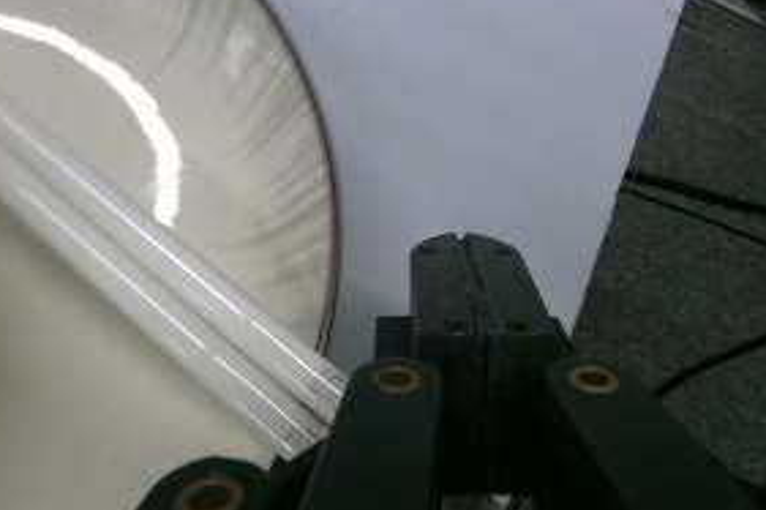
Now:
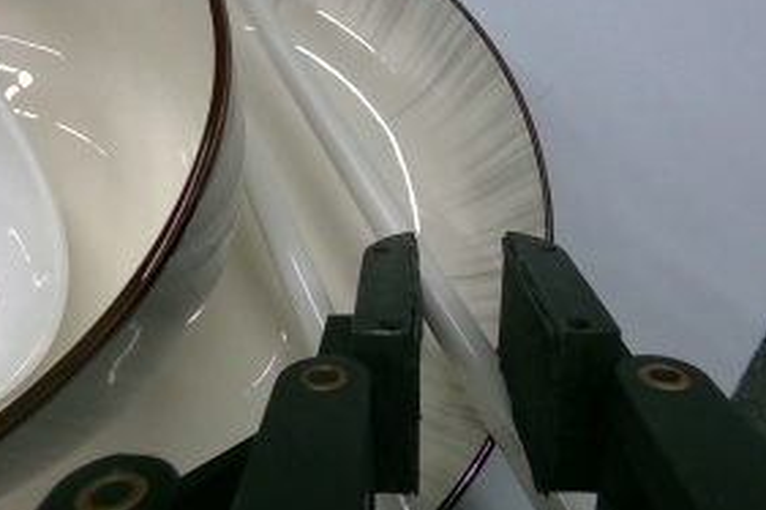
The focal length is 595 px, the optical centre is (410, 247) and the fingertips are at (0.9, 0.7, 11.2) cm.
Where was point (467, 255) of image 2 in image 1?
[246, 218]
